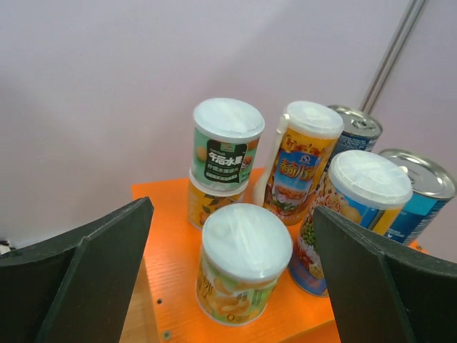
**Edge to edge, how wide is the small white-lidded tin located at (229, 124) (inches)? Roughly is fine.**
Approx. 2 inches

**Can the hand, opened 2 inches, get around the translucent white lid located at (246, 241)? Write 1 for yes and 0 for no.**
0

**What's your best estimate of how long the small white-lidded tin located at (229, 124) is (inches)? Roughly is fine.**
Approx. 4 inches

